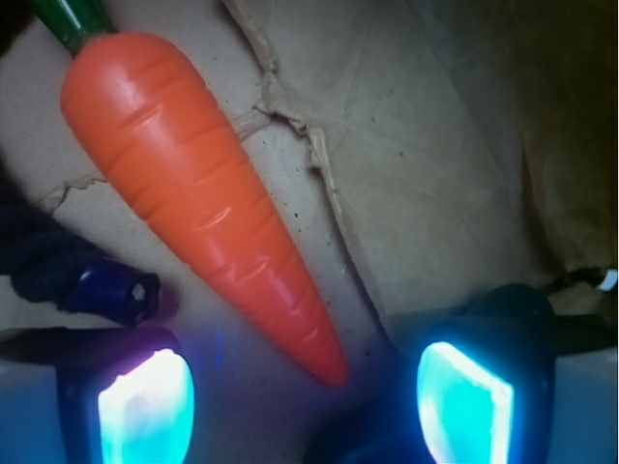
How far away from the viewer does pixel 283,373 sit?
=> approximately 9.5 cm
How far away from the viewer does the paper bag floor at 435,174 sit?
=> approximately 10.5 cm
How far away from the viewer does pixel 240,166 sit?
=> approximately 7.6 cm
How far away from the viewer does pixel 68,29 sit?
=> approximately 7.3 cm
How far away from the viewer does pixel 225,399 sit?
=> approximately 9.2 cm
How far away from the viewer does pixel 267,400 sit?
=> approximately 9.4 cm
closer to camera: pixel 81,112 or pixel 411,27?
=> pixel 81,112
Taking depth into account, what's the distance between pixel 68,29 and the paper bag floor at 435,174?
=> approximately 11.3 cm
